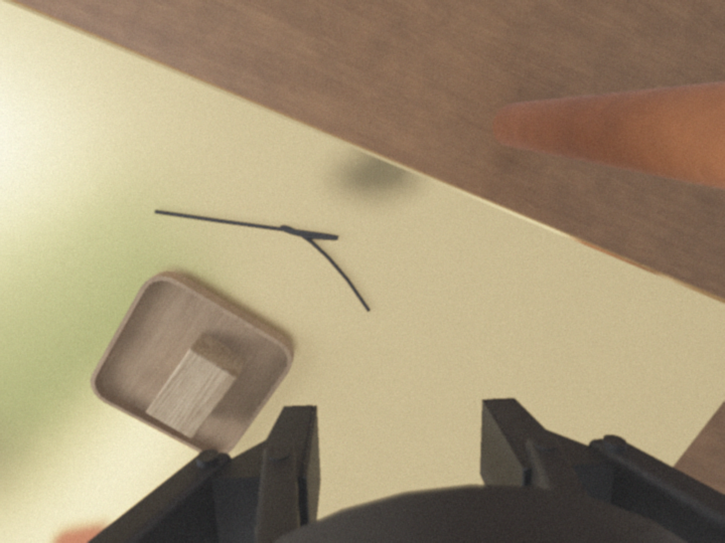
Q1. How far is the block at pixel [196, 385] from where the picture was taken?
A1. 0.359 m or so.

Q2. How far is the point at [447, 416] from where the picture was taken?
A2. 0.407 m or so.

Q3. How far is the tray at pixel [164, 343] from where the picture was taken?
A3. 0.382 m or so.

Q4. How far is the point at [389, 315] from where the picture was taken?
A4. 0.375 m or so.

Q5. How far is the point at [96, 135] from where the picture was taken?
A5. 0.331 m or so.

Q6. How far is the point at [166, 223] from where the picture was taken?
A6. 0.352 m or so.

